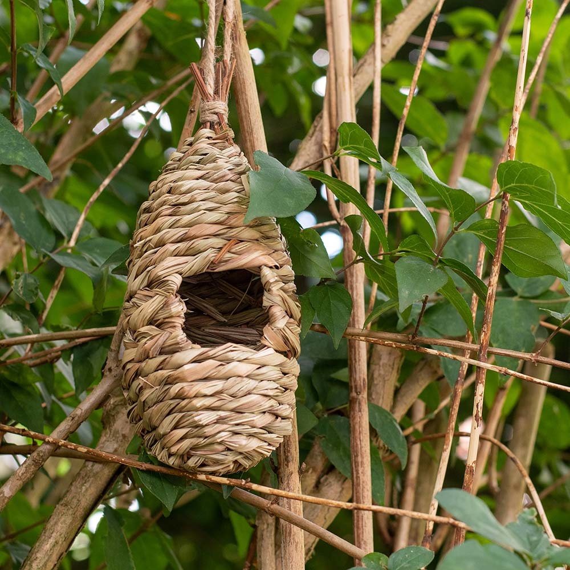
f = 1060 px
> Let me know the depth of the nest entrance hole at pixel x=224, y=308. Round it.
From the lens, the nest entrance hole at pixel x=224, y=308 is about 68 cm away.
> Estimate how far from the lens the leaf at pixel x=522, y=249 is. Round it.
The range from the camera to the leaf at pixel x=522, y=249 is 62 cm.
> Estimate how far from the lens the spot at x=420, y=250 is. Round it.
The range from the camera to the spot at x=420, y=250 is 61 cm.
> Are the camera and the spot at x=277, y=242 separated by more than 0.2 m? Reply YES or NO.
YES
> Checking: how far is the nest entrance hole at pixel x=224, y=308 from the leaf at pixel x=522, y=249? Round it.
The segment joining the nest entrance hole at pixel x=224, y=308 and the leaf at pixel x=522, y=249 has a length of 19 cm.
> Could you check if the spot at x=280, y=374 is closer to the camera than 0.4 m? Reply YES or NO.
NO
